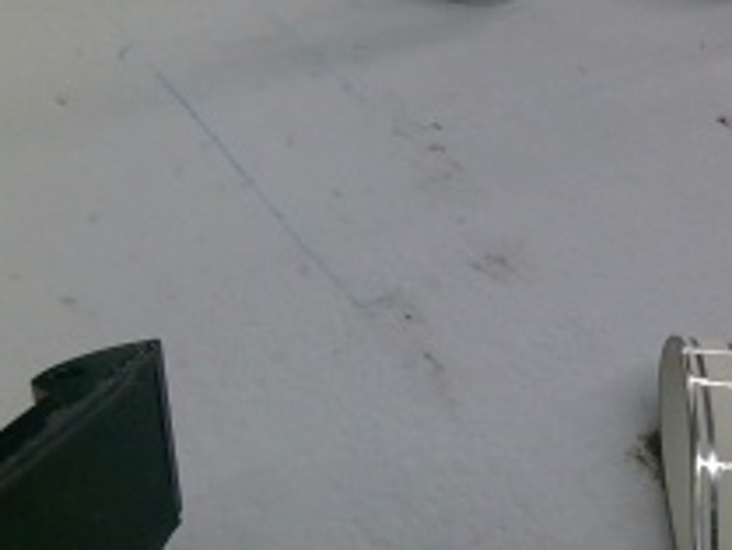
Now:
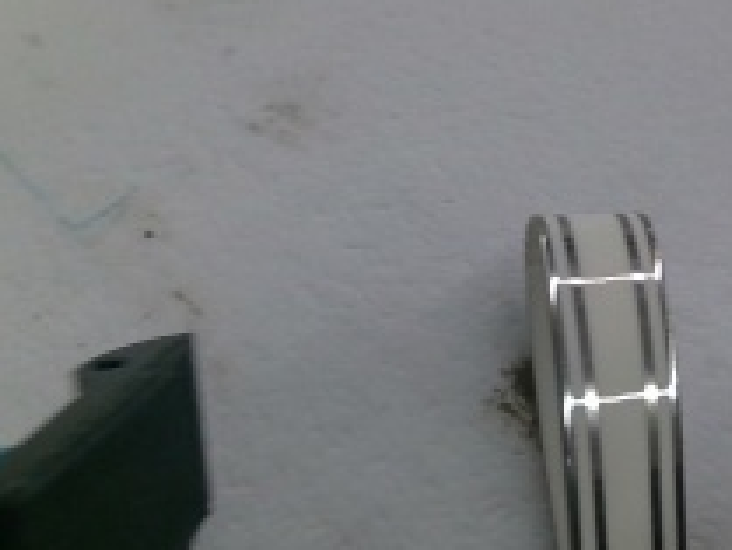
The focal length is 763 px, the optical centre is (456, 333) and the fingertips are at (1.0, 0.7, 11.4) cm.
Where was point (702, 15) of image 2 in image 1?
out of view
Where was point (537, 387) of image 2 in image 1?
[663, 449]
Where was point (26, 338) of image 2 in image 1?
[327, 363]
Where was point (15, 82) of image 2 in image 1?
[325, 216]
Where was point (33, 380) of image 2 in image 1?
[331, 388]
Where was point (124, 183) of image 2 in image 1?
[393, 285]
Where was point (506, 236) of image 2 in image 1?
[640, 357]
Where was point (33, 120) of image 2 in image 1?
[335, 239]
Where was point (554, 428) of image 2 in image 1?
[682, 471]
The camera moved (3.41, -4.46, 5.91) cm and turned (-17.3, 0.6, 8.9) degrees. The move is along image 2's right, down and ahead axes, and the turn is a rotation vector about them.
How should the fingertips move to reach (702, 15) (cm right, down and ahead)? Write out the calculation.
In image 1: out of view, so can't triangulate
Depth ≈ 16.2 cm
Right of the camera = (x − centre x) × depth / focal length = (702 − 456) × 16.2 / 763 = 5.2 cm
Down from the camera = (y − centre y) × depth / focal length = (15 − 333) × 16.2 / 763 = -6.8 cm
Offset = (right, down, depth) − fingertips = (5.2, -6.8, 16.2) − (1.0, 0.7, 11.4) = (4.2, -7.5, 4.8) cm
Between the fingers? no
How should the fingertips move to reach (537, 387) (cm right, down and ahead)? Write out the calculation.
In image 1: (663, 449)
Lens distortion: small
With the camera's turn undone = (663, 449) rotated by (17.3, -0.6, -8.9) degrees = (653, 185)
Parallax in y = 185 − 387 = -202 px
Pixels from centre = 185 − 333 = -148 px
Depth = (focal length × move down − pixels from centre × move ahead) / parallax = (763 × (-4.46) − (-148) × 5.91) / (-202) = (-3402.98 − (-874.68)) / (-202) = -2528.3 / (-202) = 12.5 cm
Right of the camera = (x − centre x) × depth / focal length = (537 − 456) × 12.5 / 763 = 1.3 cm
Down from the camera = (y − centre y) × depth / focal length = (387 − 333) × 12.5 / 763 = 0.9 cm
Offset = (right, down, depth) − fingertips = (1.3, 0.9, 12.5) − (1.0, 0.7, 11.4) = (0.3, 0.2, 1.1) cm
Between the fingers? maybe
